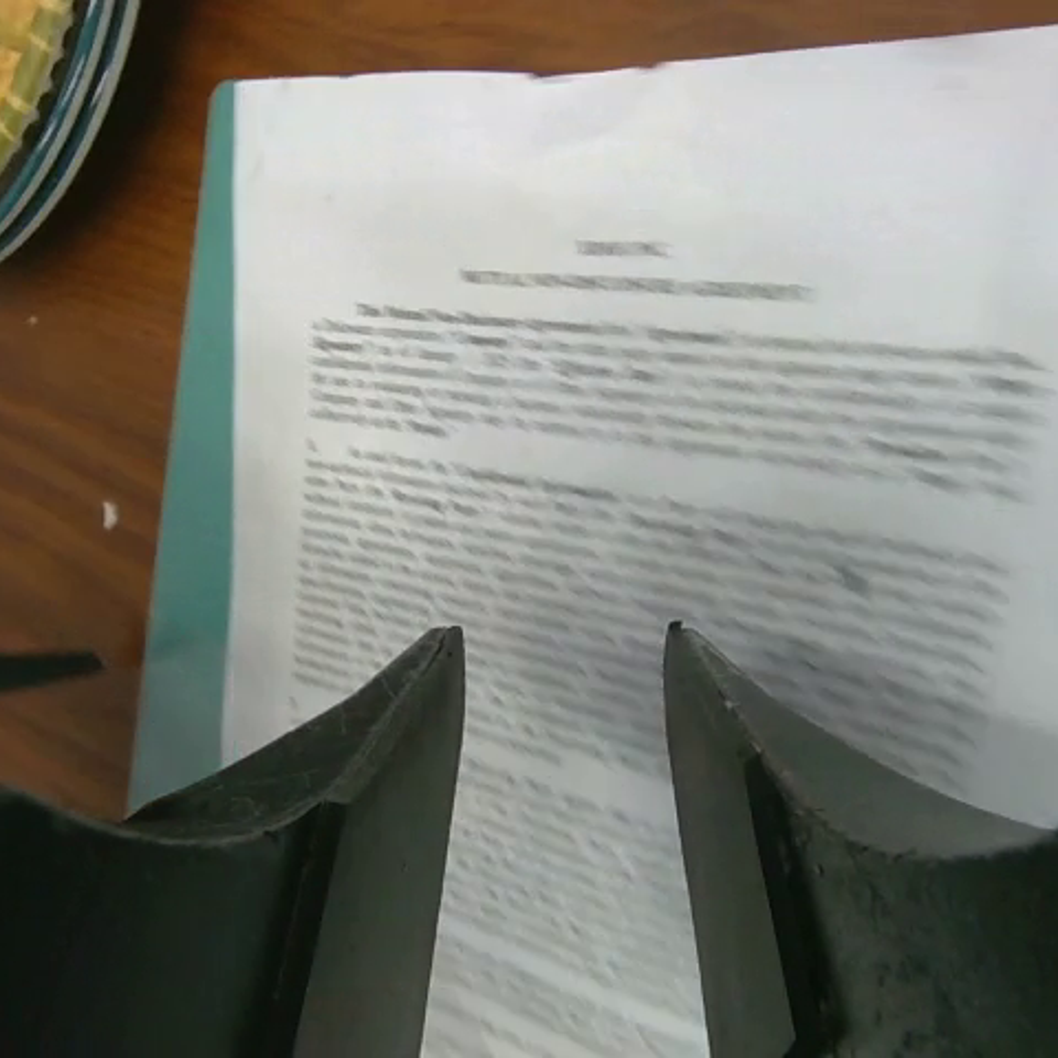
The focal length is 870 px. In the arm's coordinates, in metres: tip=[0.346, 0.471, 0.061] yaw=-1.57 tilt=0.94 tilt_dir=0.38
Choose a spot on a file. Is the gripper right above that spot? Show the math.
File: pixel (728, 375)
Going straight down, the gripper lands at: (640, 625)
Gap right in the image ~ 0.020 m
Gap up in the image ~ 0.049 m
Image right, in the arm's axes = (cos(yaw), sin(yaw)) = (cos(-1.57), sin(-1.57)) = (0.001, -1.000)
Image up, in the arm's axes = (-sin(yaw), cos(yaw)) = (1.000, 0.001)
Move = gap right * image right + gap up * image up = 0.020 * (0.001, -1.000) + 0.049 * (1.000, 0.001) = (0.049, -0.020) m
New position = tip + move = (0.346, 0.471) + (0.049, -0.020) = (0.395, 0.451) m
Length of the move = sqrt(0.049**2 + (-0.020)**2) = 0.053 m
Lined up (within 0.02 m)? 0.053 >= 0.02, so no
